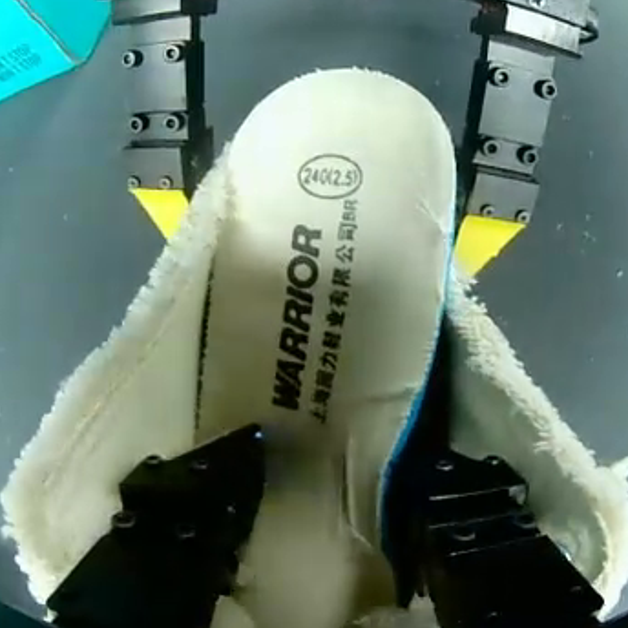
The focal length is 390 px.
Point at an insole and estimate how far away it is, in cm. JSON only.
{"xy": [331, 265], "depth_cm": 9.5}
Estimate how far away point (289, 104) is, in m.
0.10
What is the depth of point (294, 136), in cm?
9.5
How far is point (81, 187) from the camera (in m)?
0.17
